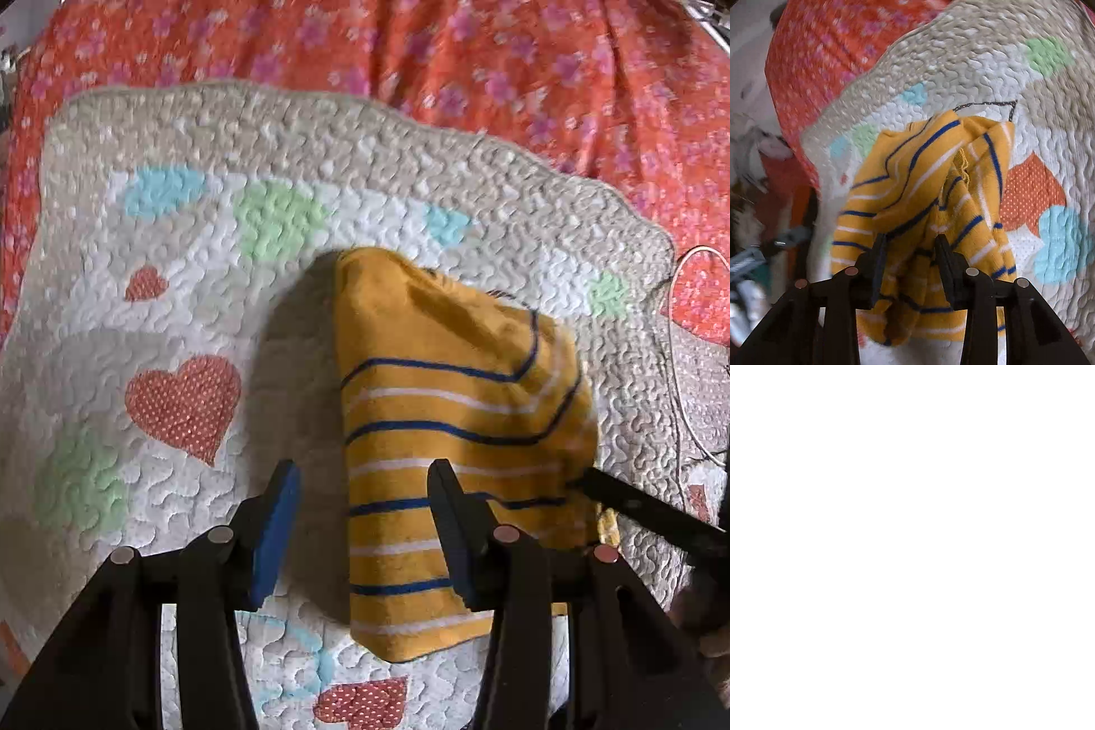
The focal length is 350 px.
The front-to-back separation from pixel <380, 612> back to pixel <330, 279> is 176 mm.
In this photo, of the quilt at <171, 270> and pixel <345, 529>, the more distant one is the quilt at <171, 270>.
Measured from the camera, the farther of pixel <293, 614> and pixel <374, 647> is pixel <293, 614>.
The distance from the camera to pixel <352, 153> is 295 mm.
